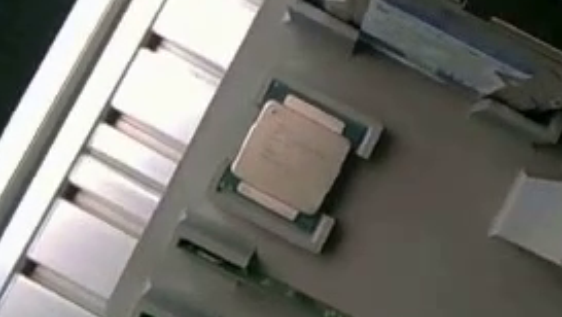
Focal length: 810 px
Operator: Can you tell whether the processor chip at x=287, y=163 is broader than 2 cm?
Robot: yes
